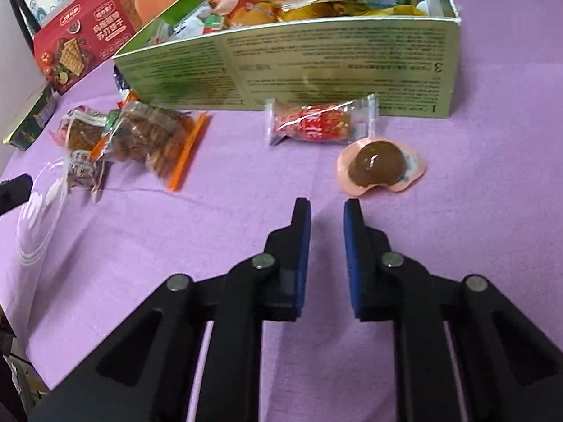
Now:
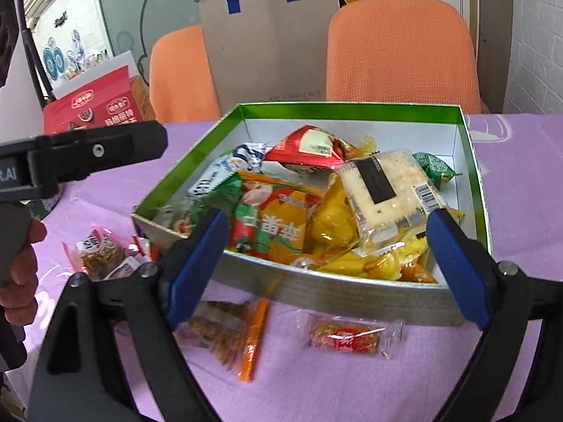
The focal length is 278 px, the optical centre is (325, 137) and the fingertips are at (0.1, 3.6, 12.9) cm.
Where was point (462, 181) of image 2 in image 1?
out of view
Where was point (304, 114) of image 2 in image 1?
out of view
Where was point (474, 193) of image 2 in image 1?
[442, 0]
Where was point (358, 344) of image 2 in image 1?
[327, 121]
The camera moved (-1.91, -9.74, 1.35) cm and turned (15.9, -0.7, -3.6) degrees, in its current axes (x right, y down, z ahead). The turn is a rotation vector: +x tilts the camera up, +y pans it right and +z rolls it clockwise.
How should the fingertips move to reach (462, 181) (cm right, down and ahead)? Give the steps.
Same point in image 1: out of view, so can't triangulate
Depth ~ 23.9 cm
Right of the camera ~ 13.0 cm
Down from the camera ~ 4.2 cm
Offset = (right, down, depth) - fingertips = (13.0, 4.2, 23.9) - (0.1, 3.6, 12.9) = (12.9, 0.6, 11.0) cm
If I closed now, would that point be between the fingertips? no
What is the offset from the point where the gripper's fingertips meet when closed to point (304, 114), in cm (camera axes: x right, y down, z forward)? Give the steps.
Same point in image 1: out of view, so can't triangulate
Depth ~ 33.5 cm
Right of the camera = (x - centre x) * depth / focal length = (304 - 325) * 33.5 / 278 = -2.5 cm
Down from the camera = (y - centre y) * depth / focal length = (114 - 137) * 33.5 / 278 = -2.8 cm
Offset = (right, down, depth) - fingertips = (-2.5, -2.8, 33.5) - (0.1, 3.6, 12.9) = (-2.6, -6.4, 20.6) cm
If I closed now, would that point be between the fingertips? no
